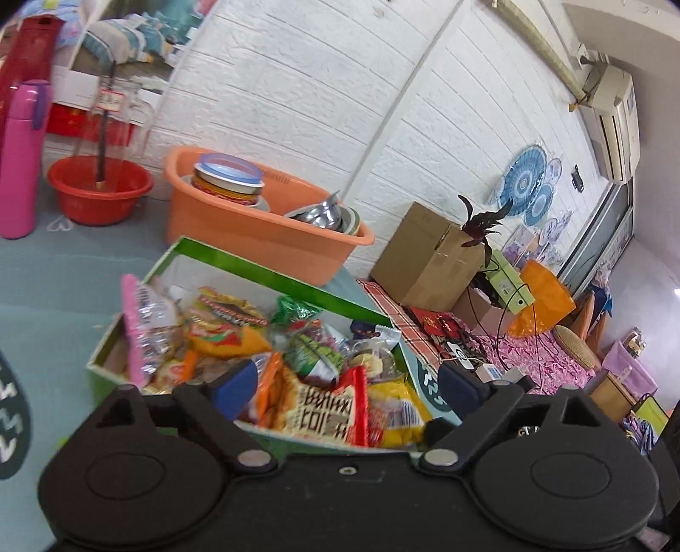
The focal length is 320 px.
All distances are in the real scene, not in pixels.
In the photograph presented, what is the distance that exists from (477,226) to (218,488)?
83.0 centimetres

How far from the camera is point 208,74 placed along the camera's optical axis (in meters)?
0.396

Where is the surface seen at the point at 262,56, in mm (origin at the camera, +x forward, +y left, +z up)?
(418, 147, 402)

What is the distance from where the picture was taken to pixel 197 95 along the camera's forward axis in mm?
412

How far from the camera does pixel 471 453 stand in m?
0.061

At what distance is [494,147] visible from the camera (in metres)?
0.806

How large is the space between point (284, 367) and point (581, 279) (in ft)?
9.249

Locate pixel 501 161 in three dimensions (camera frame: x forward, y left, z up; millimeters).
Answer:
(857, -482, 409)

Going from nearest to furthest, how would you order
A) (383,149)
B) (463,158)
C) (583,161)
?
(383,149) → (463,158) → (583,161)

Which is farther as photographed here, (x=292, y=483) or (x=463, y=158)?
(x=463, y=158)

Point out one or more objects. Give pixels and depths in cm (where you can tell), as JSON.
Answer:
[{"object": "glazed door", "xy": [603, 238], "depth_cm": 190.5}, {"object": "glass jug", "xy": [112, 123]}, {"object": "snack packets", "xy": [314, 399], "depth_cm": 22.4}]

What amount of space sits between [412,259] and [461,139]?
355 mm

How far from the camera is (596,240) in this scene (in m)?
1.798

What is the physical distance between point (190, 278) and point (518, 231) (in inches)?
48.73

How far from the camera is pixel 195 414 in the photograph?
7.5cm

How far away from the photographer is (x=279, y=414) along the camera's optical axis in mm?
211

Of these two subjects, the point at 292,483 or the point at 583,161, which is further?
the point at 583,161

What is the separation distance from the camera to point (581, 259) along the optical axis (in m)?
1.843
